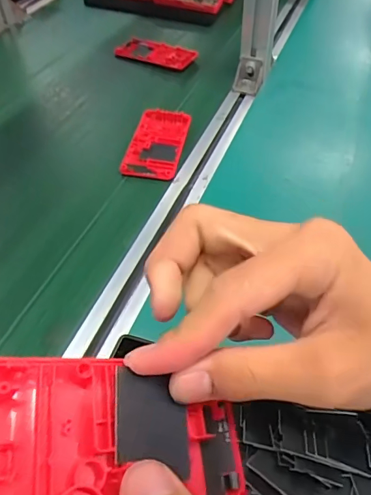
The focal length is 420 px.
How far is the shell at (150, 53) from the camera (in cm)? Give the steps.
Opposite edges: (121, 45), (193, 63)
Physical size ≈ 11.7 cm
Size in pixels = √((193 − 121)² + (63 − 45)²) = 74 px
Depth = focal length × physical size ÷ size in pixels = 420 × 11.7 ÷ 74 = 66.4 cm
